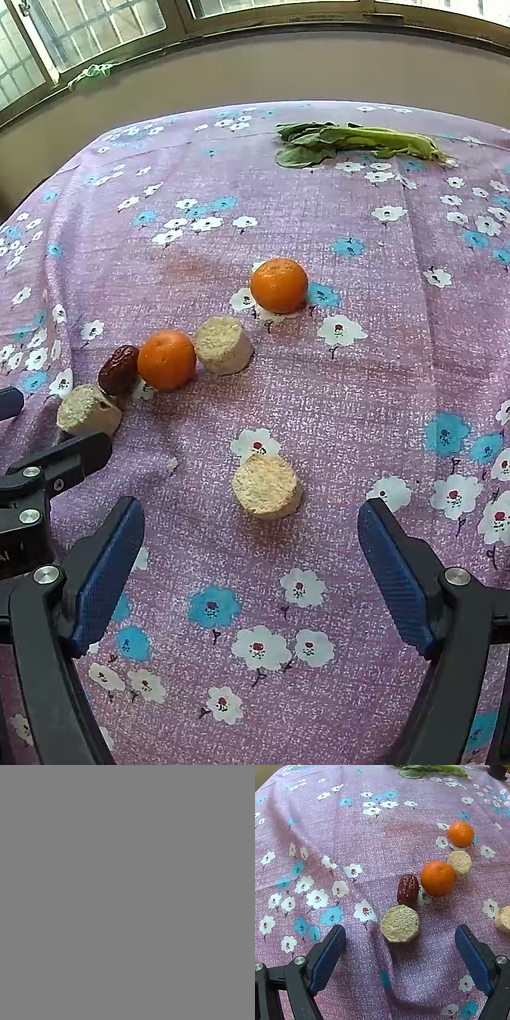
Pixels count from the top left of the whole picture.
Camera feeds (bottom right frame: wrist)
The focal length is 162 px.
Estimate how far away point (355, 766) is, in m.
0.313
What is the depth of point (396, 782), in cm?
27.5
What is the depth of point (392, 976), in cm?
11.3
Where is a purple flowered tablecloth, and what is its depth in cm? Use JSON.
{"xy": [349, 831], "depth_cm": 19.9}
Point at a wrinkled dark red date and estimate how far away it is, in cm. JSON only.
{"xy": [408, 887], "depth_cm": 14.6}
